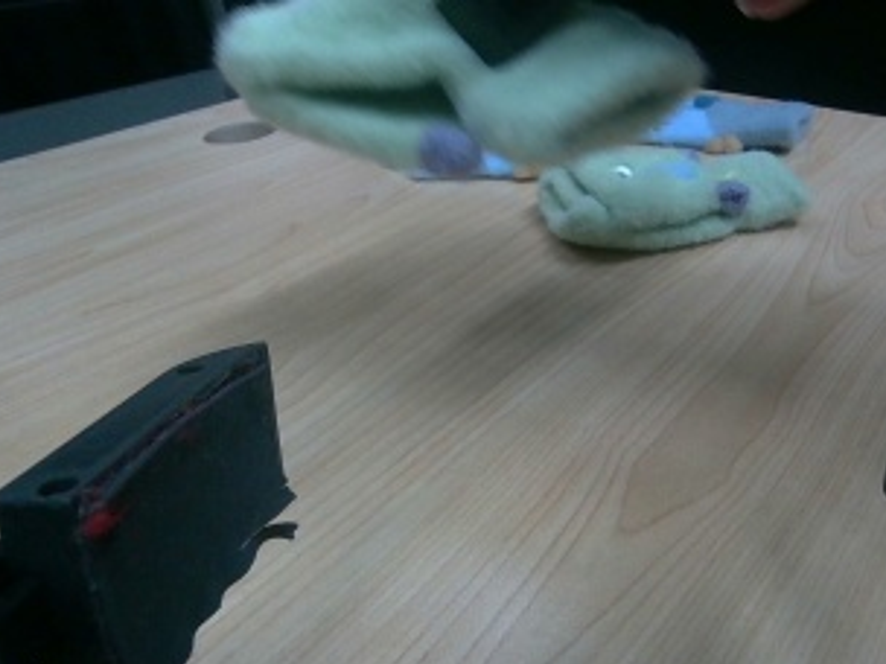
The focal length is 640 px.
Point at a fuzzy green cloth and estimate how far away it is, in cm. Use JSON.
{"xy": [642, 196], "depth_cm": 26.1}
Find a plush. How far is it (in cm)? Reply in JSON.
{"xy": [354, 71], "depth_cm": 15.4}
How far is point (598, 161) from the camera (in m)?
0.284
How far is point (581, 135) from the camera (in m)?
0.153
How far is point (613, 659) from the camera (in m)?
0.130
